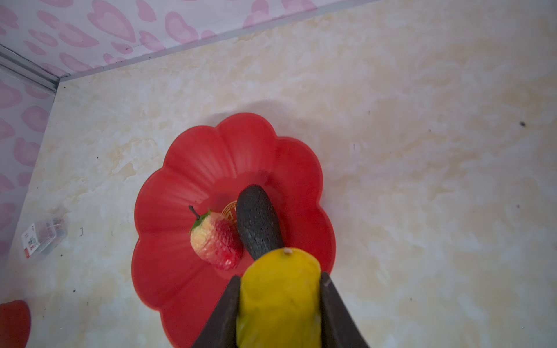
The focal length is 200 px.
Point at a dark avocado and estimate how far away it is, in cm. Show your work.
Position in the image: (256, 214)
Edges: (237, 229), (275, 212)
Span in the image = √((275 − 237)² + (229 − 212)²) = 42 px
Physical span ≈ 4.6 cm
Distance from the camera = focal length × physical span / span in the image = 200 × 4.6 / 42 = 21.9 cm
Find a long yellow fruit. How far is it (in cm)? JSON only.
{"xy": [279, 313], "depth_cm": 7.3}
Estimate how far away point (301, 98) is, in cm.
28.9
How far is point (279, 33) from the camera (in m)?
0.327
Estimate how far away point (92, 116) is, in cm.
40.5
